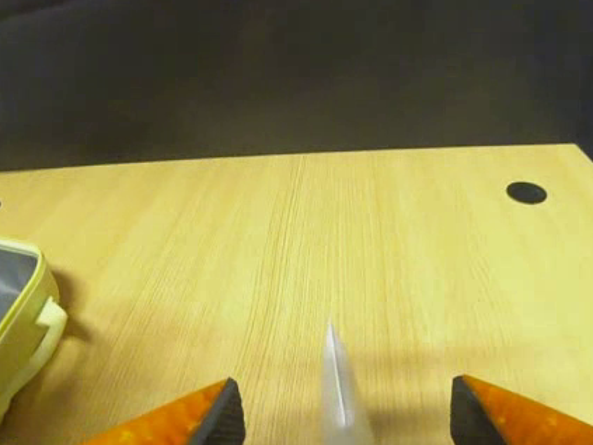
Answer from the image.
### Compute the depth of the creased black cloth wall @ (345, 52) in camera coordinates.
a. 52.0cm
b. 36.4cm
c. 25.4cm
a

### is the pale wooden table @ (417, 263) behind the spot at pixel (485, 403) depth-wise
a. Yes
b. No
a

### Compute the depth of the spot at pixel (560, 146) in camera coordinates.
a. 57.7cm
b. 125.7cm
a

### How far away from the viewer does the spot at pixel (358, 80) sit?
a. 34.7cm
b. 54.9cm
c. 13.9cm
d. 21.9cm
b

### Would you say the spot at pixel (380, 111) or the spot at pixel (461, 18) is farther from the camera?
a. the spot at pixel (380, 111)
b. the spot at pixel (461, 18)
a

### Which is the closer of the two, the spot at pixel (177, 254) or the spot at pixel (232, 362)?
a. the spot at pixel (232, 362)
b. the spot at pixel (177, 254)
a

